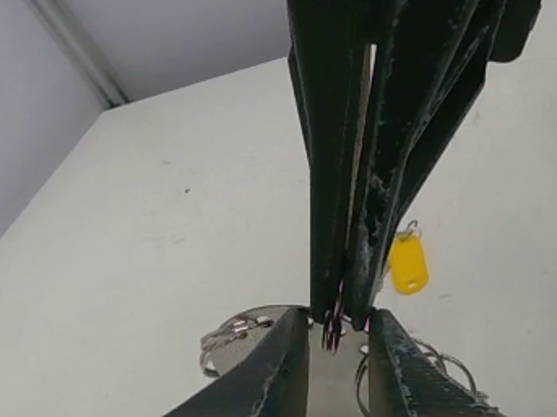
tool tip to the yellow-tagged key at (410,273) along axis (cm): 15.8
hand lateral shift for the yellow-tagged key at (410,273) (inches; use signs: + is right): +1.6
